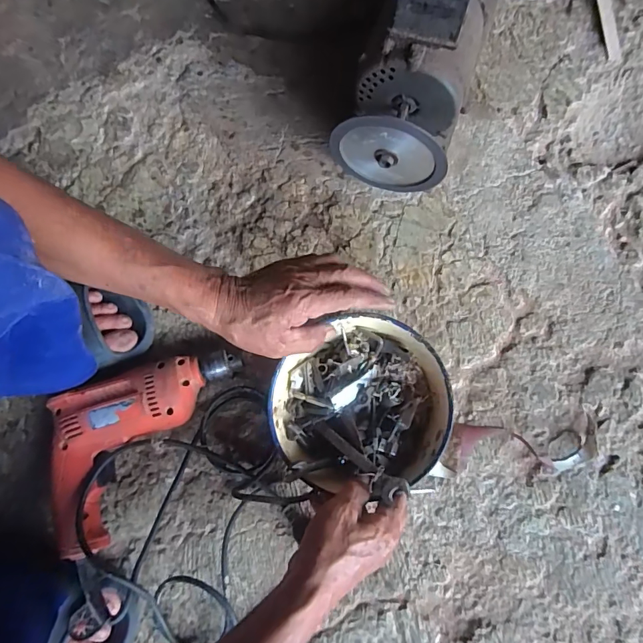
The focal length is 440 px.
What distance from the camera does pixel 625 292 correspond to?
21.88 inches

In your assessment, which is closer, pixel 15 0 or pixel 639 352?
pixel 639 352

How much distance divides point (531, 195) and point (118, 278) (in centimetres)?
51.5

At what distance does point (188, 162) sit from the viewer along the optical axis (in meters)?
0.586

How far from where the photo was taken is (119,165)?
0.583 metres

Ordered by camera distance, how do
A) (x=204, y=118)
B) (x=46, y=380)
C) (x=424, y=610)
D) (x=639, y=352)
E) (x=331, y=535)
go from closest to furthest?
(x=331, y=535) < (x=46, y=380) < (x=424, y=610) < (x=639, y=352) < (x=204, y=118)

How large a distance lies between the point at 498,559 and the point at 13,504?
1.803 feet

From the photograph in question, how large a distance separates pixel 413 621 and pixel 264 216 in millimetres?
501

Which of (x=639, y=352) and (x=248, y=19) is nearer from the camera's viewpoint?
(x=639, y=352)

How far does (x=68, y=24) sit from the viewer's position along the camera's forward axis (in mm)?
626

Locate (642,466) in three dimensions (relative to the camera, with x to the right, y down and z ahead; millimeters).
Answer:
(371, 167, 504)

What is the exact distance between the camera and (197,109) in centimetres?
59.7

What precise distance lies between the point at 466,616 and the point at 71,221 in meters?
0.551

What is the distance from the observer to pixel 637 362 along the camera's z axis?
0.535m

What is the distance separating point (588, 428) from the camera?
0.518 m

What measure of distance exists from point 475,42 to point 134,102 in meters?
0.443

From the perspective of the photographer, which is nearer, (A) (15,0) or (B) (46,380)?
(B) (46,380)

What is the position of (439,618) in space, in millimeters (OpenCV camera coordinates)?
(128, 323, 474)

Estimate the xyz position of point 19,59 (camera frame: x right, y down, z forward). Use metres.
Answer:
(-0.422, -0.366, 0.611)

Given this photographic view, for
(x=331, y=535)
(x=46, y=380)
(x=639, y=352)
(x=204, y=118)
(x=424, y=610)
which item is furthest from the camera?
(x=204, y=118)

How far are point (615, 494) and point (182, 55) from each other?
2.578ft

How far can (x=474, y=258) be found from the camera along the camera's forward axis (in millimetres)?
562

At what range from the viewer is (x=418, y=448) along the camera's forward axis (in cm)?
45.8
